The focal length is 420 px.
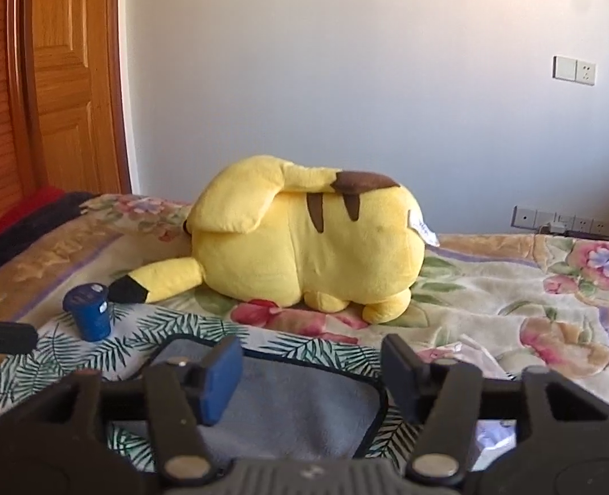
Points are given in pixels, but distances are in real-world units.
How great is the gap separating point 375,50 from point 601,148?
913 mm

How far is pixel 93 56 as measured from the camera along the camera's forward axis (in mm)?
1507

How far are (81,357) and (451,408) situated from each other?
0.548m

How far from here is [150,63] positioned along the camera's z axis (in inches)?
65.24

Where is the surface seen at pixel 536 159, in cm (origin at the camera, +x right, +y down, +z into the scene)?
(84.4, -31.7, 134.6)

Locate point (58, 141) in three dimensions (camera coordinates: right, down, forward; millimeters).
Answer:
(-971, -412, 1422)

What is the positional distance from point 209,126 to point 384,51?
78.4 centimetres

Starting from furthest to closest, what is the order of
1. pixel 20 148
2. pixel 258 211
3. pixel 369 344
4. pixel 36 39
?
pixel 36 39 > pixel 20 148 > pixel 258 211 > pixel 369 344

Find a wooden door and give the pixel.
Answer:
(72, 41)

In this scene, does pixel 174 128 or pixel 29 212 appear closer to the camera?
pixel 29 212

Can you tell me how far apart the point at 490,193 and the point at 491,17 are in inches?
25.52

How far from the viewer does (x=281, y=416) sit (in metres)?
0.413

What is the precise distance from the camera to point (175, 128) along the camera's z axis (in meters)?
1.761

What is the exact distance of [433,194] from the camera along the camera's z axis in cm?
153.5

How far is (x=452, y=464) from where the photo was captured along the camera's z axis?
0.055 m

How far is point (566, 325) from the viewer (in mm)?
567

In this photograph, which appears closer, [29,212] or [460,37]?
[29,212]

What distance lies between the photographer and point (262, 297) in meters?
0.643
